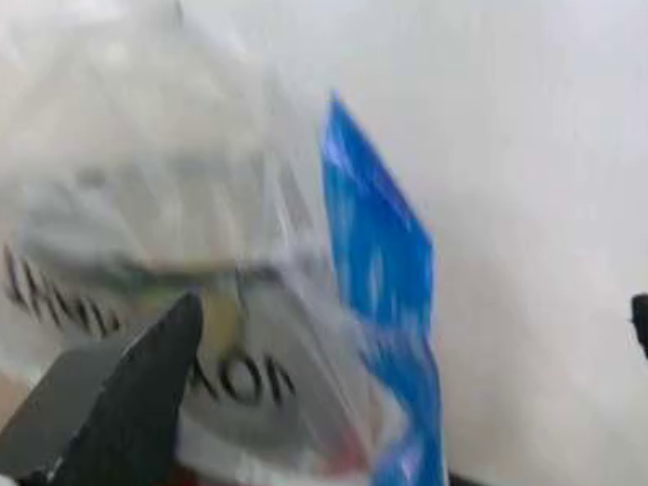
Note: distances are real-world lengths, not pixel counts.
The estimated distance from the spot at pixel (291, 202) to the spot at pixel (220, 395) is 3 in.
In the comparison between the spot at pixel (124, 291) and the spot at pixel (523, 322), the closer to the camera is the spot at pixel (124, 291).
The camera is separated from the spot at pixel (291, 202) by 10 in.
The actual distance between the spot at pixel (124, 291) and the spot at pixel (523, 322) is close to 12 in.
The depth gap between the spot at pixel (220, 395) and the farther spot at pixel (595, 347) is 4 in.
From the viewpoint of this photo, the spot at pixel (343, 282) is 9 in away.
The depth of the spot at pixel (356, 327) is 9 in.
